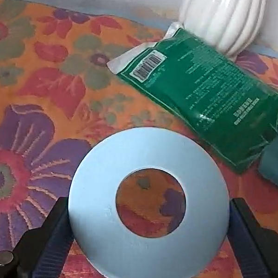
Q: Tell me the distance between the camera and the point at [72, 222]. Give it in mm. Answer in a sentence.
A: It's about 105 millimetres away.
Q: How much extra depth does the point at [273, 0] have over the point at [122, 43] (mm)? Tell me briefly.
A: By about 82 millimetres.
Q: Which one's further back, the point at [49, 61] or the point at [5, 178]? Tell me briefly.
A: Farther: the point at [49, 61]
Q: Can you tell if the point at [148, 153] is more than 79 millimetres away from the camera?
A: Yes.
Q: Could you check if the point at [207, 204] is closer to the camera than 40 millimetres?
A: No.
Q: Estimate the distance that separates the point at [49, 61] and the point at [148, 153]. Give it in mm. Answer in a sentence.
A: It's about 142 millimetres.
